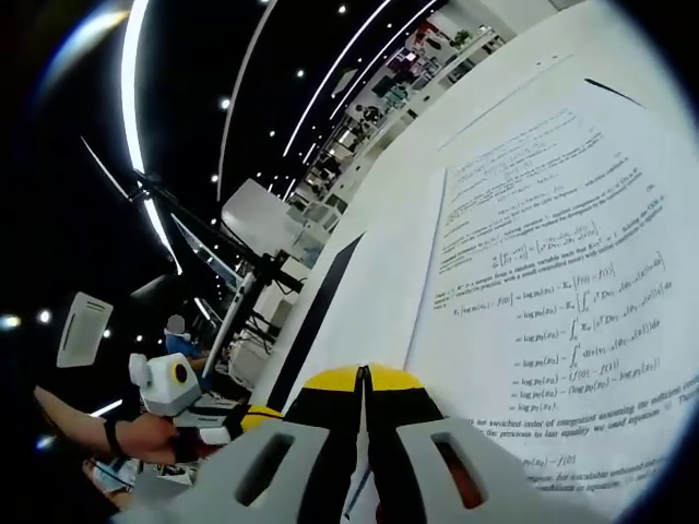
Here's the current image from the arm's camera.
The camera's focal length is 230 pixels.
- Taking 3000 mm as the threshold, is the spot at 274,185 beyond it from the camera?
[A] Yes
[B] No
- A
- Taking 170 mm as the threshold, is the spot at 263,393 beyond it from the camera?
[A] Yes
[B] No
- A
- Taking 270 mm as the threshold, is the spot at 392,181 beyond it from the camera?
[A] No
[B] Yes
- B
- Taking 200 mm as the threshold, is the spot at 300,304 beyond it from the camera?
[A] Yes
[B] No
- A
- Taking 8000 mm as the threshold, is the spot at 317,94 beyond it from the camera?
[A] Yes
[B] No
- B
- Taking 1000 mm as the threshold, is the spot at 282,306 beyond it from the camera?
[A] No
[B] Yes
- B
